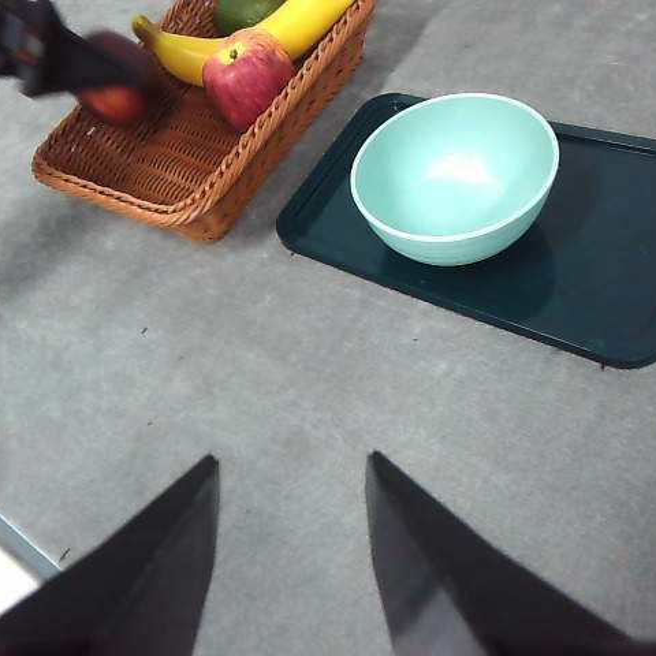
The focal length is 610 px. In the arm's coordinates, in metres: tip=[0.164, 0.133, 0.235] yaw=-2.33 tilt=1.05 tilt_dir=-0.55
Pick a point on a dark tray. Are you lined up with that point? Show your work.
Dark tray: at (599, 283)
Spot straight below the gripper: (446, 655)
Error right in the image ≈ 0.117 m
Error up in the image ≈ 0.186 m
Image right, in the arm's axes = (cos(yaw), sin(yaw)) = (cos(-2.33), sin(-2.33)) = (-0.688, -0.725)
Image up, in the arm's axes = (-sin(yaw), cos(yaw)) = (0.725, -0.688)
Move = error right * image right + error up * image up = 0.117 * (-0.688, -0.725) + 0.186 * (0.725, -0.688) = (0.054, -0.213) m
New position = tip + move = (0.164, 0.133) + (0.054, -0.213) = (0.218, -0.080) m
Distance to move = sqrt(0.054^2 + (-0.213)^2) = 0.220 m
Lined up (within 0.02 m)? 0.220 >= 0.02, so no
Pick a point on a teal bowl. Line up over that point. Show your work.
Teal bowl: at (453, 176)
Spot straight below the gripper: (446, 655)
Error right in the image ≈ 0.051 m
Error up in the image ≈ 0.284 m
Image right, in the arm's axes = (cos(yaw), sin(yaw)) = (cos(-2.33), sin(-2.33)) = (-0.688, -0.725)
Image up, in the arm's axes = (-sin(yaw), cos(yaw)) = (0.725, -0.688)
Move = error right * image right + error up * image up = 0.051 * (-0.688, -0.725) + 0.284 * (0.725, -0.688) = (0.171, -0.232) m
New position = tip + move = (0.164, 0.133) + (0.171, -0.232) = (0.335, -0.099) m
Distance to move = sqrt(0.171^2 + (-0.232)^2) = 0.288 m
Lined up already (within 0.02 m)? 0.288 >= 0.02, so no
